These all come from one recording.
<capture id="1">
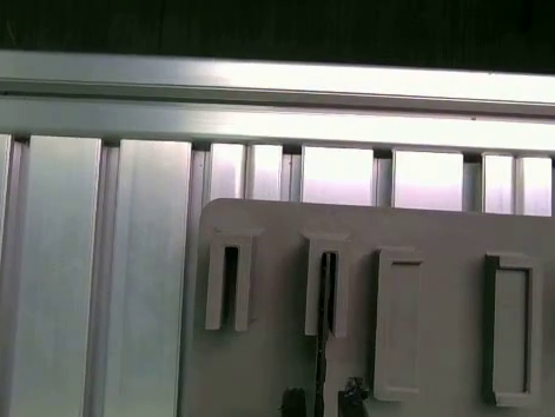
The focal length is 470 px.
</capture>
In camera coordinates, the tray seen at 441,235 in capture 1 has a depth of 19.4 cm.
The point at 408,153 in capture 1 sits 20.3 cm from the camera.
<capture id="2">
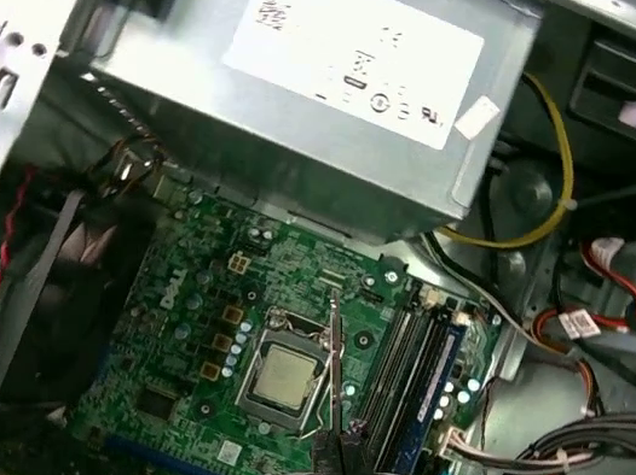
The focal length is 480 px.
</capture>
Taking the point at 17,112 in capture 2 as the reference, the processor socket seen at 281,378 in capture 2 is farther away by 14.4 cm.
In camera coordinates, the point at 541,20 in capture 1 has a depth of 103.3 cm.
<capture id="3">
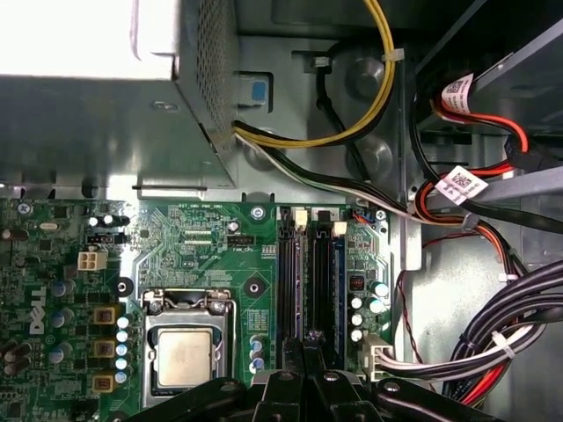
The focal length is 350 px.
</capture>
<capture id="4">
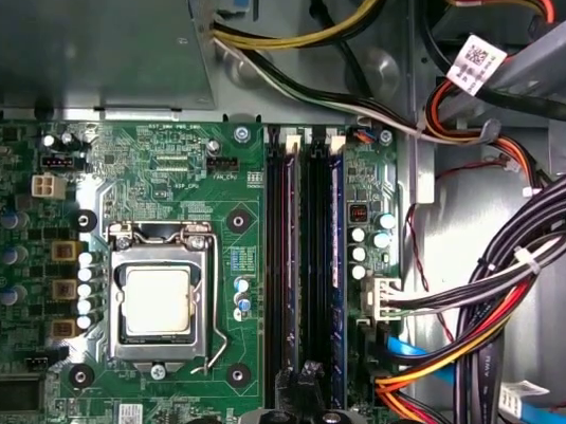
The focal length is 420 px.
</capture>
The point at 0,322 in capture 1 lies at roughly 20.0 cm from the camera.
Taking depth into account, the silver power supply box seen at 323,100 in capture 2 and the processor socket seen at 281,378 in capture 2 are 18.1 cm apart.
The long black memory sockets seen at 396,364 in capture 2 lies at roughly 29.0 cm from the camera.
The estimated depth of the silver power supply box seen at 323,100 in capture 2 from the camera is 16.1 cm.
